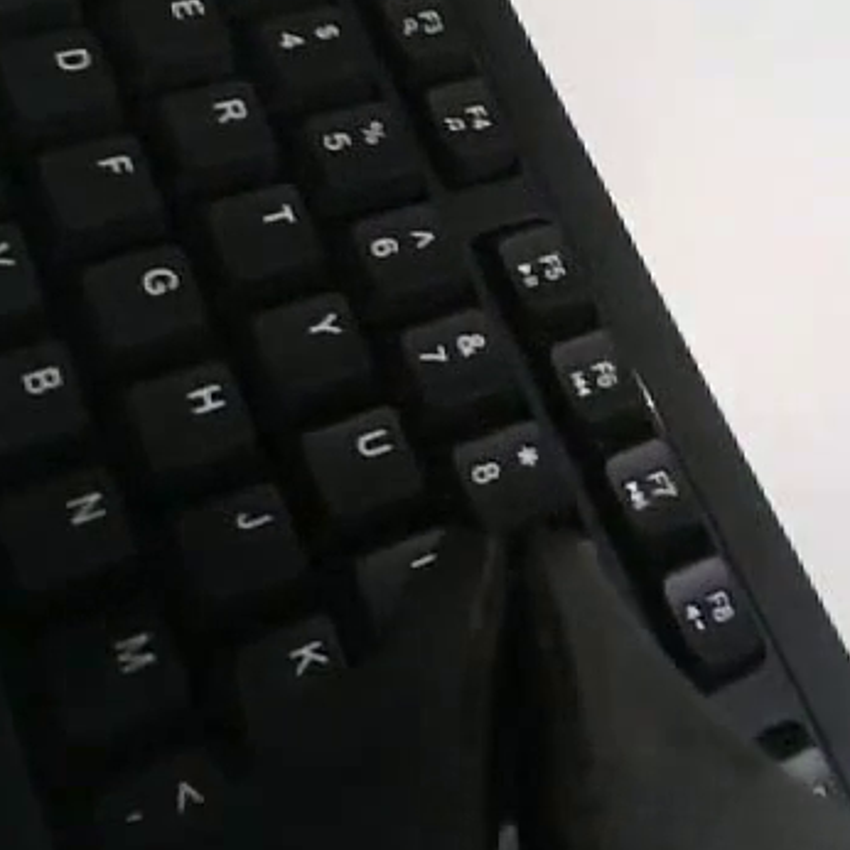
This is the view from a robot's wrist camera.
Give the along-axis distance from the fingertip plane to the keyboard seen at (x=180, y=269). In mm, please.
About 65 mm, forward only.

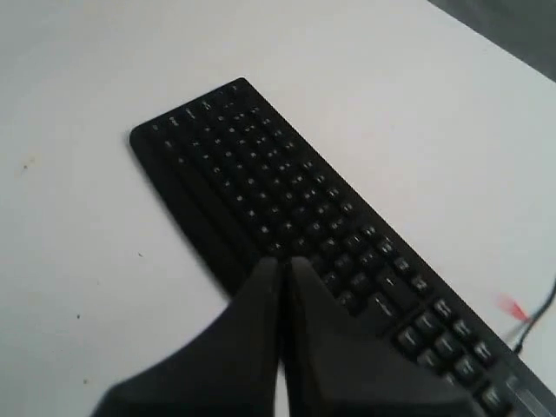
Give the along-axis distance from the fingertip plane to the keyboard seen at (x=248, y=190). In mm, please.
About 263 mm, forward only.

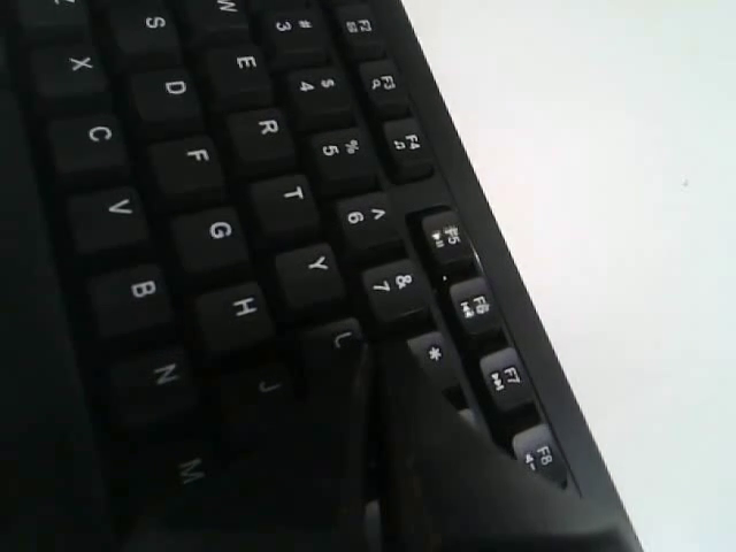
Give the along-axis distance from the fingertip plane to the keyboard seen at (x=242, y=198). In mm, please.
About 32 mm, forward only.

